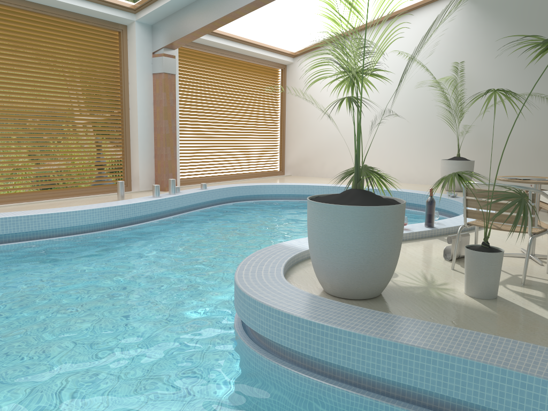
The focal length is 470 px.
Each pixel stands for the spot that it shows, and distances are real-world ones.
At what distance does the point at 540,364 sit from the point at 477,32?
979 centimetres

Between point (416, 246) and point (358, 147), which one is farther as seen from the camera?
point (416, 246)

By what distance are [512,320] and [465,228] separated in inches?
114

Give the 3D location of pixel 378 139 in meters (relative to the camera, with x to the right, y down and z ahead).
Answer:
(2.57, -1.63, 11.73)

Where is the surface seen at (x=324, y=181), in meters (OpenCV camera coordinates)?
(1.24, -0.60, 11.72)

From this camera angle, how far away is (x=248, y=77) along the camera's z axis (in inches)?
476

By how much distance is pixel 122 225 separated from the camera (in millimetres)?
6852

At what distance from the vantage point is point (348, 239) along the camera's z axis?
9.67 ft

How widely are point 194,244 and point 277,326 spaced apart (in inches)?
127

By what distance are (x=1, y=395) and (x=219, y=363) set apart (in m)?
1.12

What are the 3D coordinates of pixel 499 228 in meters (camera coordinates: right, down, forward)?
(1.81, 0.19, 3.80)

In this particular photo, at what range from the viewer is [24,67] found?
736cm

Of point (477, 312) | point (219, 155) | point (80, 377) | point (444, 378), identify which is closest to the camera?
point (444, 378)

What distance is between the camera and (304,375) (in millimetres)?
2633

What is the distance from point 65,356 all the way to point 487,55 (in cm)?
1022

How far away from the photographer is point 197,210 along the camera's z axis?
845 centimetres

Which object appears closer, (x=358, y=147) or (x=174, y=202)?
(x=358, y=147)

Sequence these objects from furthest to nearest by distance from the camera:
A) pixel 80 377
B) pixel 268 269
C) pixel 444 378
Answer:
pixel 268 269
pixel 80 377
pixel 444 378

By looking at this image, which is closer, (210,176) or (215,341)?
(215,341)

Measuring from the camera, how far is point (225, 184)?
9644 millimetres

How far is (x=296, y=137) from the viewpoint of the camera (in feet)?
42.7

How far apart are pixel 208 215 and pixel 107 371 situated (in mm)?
5345

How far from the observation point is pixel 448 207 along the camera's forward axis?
7.99 metres
